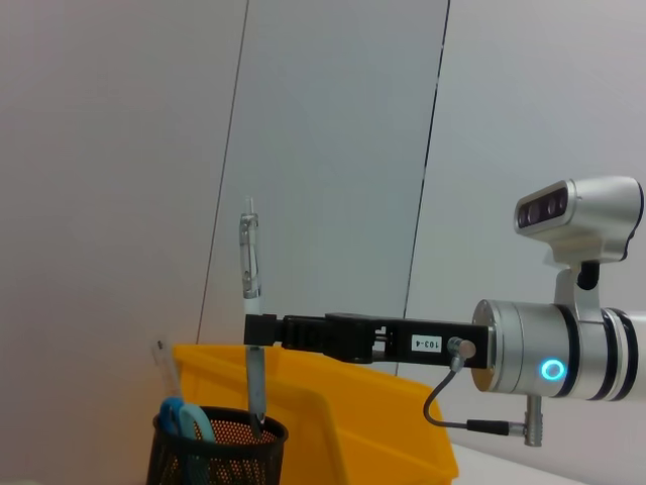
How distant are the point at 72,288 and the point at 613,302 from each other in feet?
2.05

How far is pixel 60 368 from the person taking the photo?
464 millimetres

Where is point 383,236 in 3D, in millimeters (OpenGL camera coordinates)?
(91, 11, -833)

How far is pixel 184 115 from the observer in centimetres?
53.7

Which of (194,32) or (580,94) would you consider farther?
(580,94)

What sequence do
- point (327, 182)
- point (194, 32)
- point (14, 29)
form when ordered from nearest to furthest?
point (14, 29)
point (194, 32)
point (327, 182)

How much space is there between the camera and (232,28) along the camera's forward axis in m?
0.57

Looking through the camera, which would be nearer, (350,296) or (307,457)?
(307,457)

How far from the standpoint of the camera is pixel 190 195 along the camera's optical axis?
55.1 cm

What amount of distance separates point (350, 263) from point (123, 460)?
36.2 centimetres

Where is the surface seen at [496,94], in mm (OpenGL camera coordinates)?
(251, 210, -865)

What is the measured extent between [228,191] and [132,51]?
154 millimetres

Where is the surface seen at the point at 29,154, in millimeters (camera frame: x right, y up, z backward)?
(-198, 63, -430)

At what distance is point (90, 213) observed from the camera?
1.549 feet

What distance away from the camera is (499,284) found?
838 millimetres

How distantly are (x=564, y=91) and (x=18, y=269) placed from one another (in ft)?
2.27

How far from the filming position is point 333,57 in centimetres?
70.2

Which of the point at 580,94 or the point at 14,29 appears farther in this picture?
the point at 580,94

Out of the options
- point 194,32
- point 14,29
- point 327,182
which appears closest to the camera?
point 14,29

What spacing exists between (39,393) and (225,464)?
0.616ft

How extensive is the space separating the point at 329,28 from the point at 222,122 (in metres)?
0.20

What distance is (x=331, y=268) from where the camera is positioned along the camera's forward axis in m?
0.74

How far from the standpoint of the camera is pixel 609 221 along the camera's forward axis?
33.5 cm
